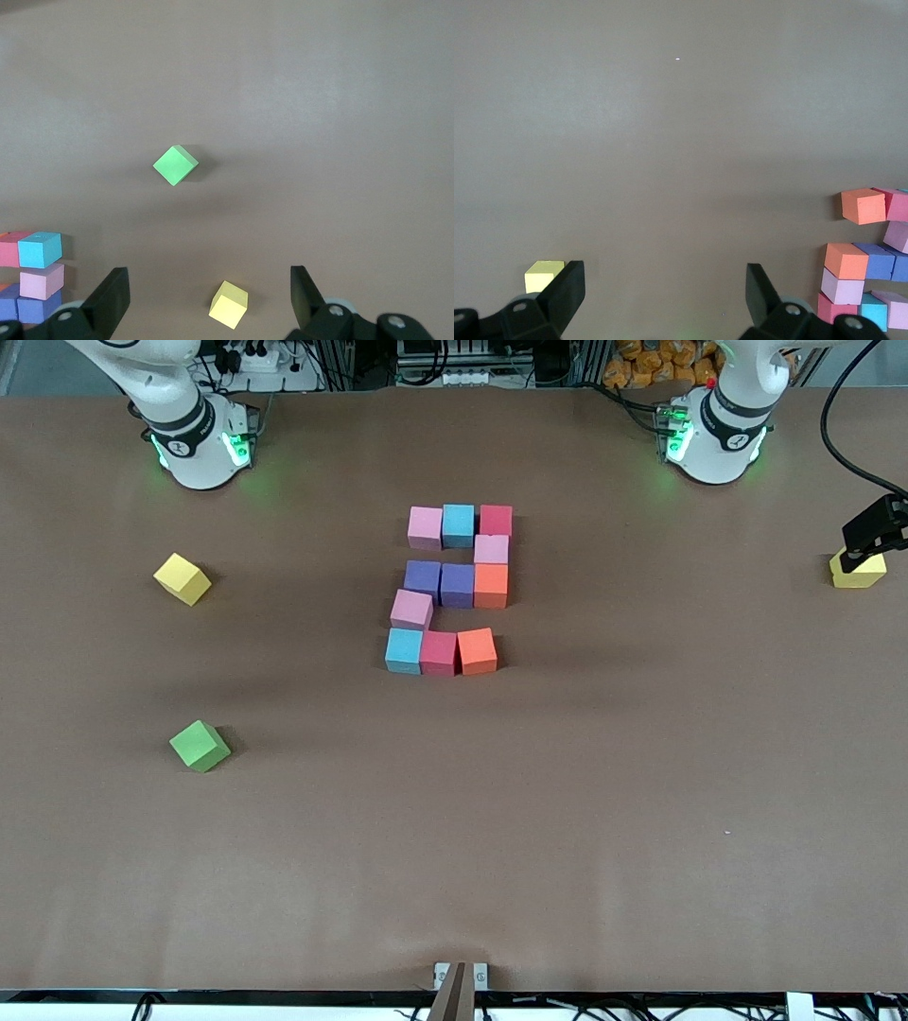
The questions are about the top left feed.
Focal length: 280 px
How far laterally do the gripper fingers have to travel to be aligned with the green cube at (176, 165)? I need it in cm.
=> 8.9 centimetres left
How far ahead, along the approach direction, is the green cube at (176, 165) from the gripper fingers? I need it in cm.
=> roughly 38.5 centimetres
